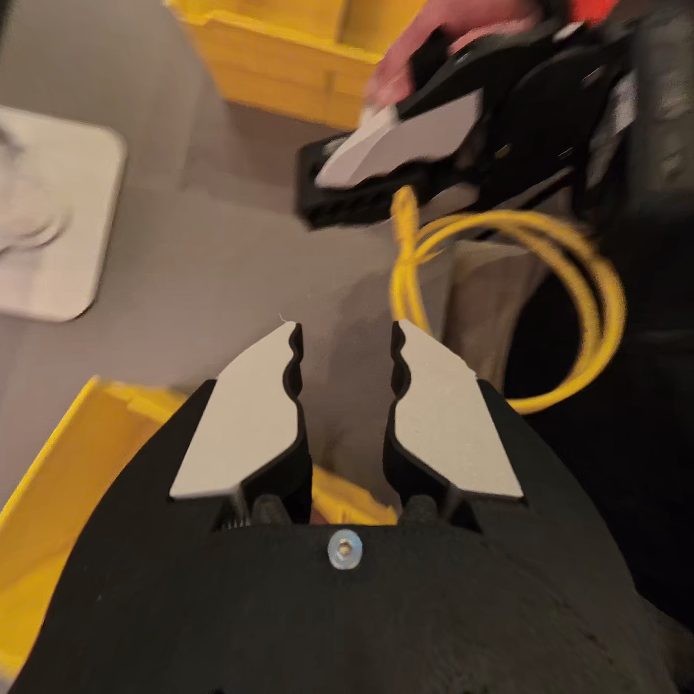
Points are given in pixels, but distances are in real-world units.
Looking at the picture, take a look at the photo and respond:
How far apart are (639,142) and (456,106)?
0.077 metres

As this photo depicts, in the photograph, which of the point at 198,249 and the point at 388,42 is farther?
the point at 388,42

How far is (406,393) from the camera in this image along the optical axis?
0.087 m

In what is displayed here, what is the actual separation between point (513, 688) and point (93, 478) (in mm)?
382

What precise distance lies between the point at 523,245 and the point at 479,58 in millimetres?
355

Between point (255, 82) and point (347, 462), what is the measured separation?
1.443 ft

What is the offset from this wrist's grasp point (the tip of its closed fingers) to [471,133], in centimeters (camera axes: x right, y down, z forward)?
(7.3, -11.5, 2.9)

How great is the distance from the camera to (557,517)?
5.7 cm

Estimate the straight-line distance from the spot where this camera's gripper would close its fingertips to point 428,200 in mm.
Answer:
109

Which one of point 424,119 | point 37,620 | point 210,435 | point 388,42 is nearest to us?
point 210,435

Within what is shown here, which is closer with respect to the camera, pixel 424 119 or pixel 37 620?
pixel 424 119

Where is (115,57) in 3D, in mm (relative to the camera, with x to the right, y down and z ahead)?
(-275, -344, 346)

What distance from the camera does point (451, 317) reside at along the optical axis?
15.64 inches

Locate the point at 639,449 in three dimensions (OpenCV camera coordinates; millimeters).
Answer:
(235, 82, 234)

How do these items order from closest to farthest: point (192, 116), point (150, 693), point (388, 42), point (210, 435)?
point (150, 693) → point (210, 435) → point (192, 116) → point (388, 42)

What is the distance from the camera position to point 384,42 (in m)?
0.377

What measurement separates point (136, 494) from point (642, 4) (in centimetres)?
240.6

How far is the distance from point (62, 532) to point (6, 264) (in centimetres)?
29.0

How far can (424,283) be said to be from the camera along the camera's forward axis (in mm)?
364

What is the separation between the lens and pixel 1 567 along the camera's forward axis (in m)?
0.233

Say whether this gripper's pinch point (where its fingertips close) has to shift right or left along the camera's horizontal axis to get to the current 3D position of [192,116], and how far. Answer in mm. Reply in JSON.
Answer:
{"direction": "left", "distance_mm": 187}

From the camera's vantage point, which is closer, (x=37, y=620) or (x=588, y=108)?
(x=588, y=108)

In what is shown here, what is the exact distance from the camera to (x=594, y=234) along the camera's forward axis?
142 millimetres

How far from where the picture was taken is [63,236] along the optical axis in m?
0.326

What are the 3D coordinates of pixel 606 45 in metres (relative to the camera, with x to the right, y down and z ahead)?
(0.112, -0.130, 0.125)

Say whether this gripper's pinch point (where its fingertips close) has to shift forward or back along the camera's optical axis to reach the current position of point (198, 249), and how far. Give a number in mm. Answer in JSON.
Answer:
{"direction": "forward", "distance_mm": 199}

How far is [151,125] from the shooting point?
345mm
